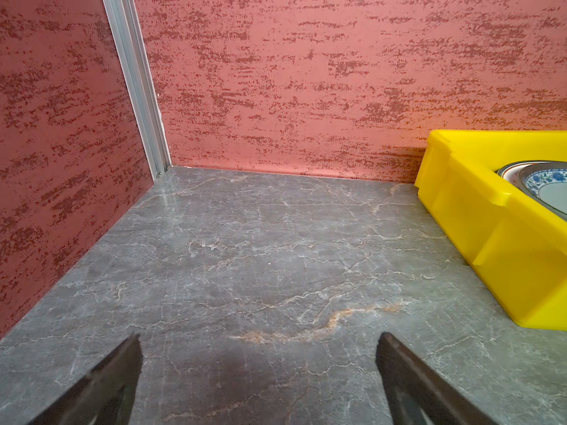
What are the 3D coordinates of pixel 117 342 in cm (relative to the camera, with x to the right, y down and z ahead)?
(-15.1, 11.1, 20.4)

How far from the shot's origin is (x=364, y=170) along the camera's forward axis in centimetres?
48.5

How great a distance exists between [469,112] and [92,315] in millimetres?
577

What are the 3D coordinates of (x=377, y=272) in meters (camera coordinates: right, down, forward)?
(0.106, 0.064, 0.288)

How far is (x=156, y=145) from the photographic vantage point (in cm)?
46.1

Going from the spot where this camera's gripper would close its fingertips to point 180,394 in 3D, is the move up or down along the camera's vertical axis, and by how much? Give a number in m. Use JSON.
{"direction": "down", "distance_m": 0.083}

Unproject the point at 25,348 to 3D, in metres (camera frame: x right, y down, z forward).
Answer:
(-0.233, 0.115, 0.192)

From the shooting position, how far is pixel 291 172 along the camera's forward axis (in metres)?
0.500

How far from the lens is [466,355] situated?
22.3cm

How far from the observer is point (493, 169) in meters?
0.388

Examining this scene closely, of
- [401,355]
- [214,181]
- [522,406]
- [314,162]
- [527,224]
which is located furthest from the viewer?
[314,162]

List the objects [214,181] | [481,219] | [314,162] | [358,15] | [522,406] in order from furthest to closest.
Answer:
[314,162] > [214,181] > [358,15] > [481,219] > [522,406]

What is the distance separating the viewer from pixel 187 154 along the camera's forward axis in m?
0.502

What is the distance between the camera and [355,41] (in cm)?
36.9

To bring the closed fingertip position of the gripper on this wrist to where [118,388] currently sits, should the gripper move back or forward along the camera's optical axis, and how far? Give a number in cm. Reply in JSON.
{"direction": "back", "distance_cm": 2.0}

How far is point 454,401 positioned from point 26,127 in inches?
16.05

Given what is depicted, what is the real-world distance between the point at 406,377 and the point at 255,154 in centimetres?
44.7

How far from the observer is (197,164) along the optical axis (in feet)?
1.686

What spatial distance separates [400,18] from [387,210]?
0.253 meters

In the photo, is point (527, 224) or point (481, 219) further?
point (481, 219)

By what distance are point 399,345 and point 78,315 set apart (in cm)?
28.3

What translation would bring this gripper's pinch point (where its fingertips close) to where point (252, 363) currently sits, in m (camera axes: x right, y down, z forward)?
(-0.017, 0.070, 0.107)

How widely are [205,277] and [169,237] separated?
0.089 metres

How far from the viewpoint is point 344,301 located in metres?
0.255

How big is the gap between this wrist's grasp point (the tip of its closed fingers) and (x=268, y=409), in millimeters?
121

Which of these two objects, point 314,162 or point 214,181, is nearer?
point 214,181
